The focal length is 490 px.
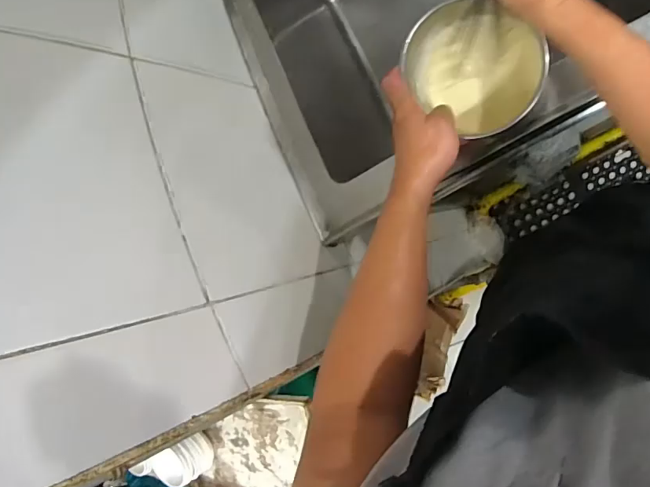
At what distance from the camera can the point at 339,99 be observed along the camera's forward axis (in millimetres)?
904

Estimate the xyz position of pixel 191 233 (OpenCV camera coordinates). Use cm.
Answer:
(-13.9, -0.9, 48.9)

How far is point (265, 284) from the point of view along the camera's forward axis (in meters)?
0.547

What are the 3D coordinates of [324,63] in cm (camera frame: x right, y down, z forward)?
(-0.9, -36.3, 93.8)

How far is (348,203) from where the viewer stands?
2.223ft

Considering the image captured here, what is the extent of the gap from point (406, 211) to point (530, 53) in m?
0.234

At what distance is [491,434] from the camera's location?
0.260 metres

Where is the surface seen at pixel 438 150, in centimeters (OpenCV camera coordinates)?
(10.8, -9.0, 45.0)

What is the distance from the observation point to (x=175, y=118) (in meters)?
0.534

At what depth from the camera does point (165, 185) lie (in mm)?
486

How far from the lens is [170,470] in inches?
25.64

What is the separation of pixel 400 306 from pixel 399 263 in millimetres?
42

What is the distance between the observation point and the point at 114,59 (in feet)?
1.592

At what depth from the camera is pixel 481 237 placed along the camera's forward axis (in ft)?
4.059
